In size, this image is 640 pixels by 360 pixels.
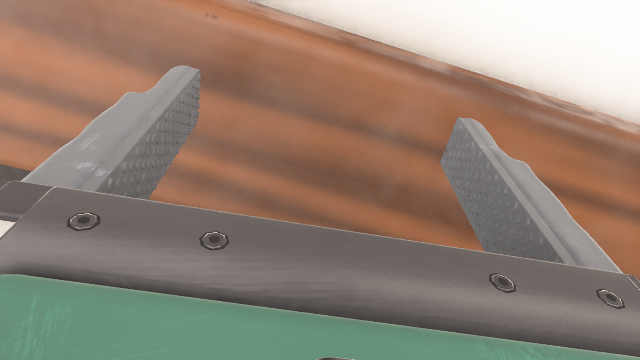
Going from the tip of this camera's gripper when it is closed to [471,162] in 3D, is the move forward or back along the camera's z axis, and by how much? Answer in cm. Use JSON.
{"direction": "back", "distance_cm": 2.2}

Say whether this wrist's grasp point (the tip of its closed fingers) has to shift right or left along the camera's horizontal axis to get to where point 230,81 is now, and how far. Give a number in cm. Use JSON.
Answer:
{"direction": "left", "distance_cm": 4.7}

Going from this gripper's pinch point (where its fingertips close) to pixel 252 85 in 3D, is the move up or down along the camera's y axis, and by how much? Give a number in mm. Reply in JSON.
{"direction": "up", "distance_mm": 20}

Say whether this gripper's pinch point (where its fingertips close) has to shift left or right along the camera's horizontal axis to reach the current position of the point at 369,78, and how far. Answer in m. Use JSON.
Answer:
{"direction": "right", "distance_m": 0.021}

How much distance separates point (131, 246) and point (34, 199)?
0.111 ft

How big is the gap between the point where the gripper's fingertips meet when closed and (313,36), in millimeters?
44

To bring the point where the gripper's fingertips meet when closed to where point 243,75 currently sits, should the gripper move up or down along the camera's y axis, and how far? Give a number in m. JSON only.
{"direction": "up", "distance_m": 0.024}

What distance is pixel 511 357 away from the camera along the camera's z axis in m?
0.059

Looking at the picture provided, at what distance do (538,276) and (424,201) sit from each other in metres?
0.165

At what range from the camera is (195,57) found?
0.651ft

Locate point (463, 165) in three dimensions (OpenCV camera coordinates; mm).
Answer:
(57, -6, 167)

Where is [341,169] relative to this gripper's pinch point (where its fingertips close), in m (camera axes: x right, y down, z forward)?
(0.009, 0.021, 0.047)

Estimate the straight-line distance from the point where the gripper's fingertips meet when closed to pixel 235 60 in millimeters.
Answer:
55

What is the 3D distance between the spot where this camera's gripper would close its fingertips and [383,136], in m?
0.047

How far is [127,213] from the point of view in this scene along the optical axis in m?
0.071

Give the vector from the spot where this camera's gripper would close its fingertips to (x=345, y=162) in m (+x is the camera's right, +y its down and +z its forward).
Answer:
(0.011, 0.017, 0.044)

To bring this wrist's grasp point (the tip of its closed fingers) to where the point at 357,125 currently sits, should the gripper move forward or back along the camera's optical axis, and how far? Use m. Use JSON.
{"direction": "forward", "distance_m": 0.033}

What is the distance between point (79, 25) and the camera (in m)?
0.191

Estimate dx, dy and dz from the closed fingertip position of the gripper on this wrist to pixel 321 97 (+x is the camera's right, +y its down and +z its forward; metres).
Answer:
(-0.002, -0.014, 0.025)

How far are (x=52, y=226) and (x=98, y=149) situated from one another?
4.5 cm
